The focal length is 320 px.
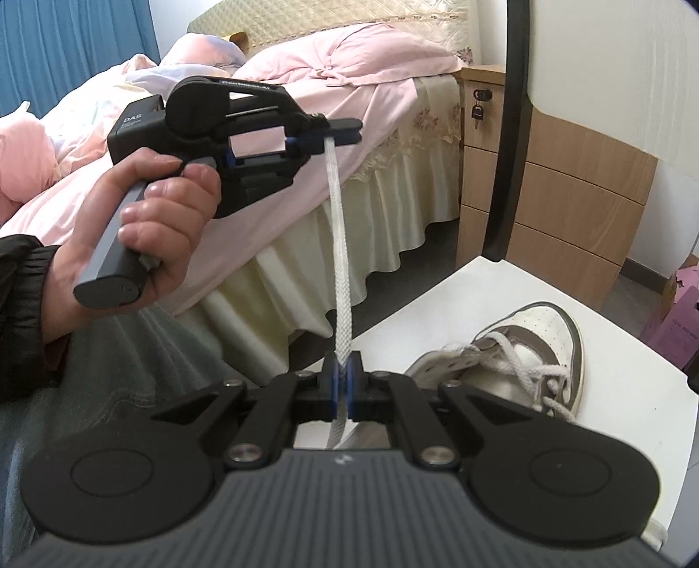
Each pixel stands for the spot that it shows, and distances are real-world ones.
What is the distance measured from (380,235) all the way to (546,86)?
481mm

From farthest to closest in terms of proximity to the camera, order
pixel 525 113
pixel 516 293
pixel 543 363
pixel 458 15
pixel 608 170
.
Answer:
pixel 458 15, pixel 608 170, pixel 516 293, pixel 525 113, pixel 543 363

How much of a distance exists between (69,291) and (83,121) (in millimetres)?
698

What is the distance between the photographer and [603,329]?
258 mm

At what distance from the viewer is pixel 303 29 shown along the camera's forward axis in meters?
0.97

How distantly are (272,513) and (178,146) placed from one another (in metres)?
0.24

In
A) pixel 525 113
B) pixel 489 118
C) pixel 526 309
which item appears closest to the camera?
pixel 526 309

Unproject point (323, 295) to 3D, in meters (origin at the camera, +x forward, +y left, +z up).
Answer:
(0.618, 0.032, -0.025)

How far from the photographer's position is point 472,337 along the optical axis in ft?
0.94

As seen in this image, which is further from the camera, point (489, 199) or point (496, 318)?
point (489, 199)

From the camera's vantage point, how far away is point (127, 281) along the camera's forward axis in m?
0.15

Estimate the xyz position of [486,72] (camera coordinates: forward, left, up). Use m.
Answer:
(0.468, -0.271, 0.388)

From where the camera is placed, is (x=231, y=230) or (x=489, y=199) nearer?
(x=231, y=230)

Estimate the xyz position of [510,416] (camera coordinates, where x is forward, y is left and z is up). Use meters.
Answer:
(0.068, -0.042, -0.034)

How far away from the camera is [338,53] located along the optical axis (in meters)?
0.56

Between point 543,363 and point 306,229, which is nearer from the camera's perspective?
point 543,363

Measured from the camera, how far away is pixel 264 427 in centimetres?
6.5

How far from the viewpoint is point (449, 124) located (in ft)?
2.40

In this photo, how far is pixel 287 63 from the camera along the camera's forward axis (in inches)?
25.99

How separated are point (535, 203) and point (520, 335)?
502mm

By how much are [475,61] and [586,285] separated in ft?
2.27

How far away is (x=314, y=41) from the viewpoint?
0.60 meters

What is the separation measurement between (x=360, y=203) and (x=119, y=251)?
50.1 cm
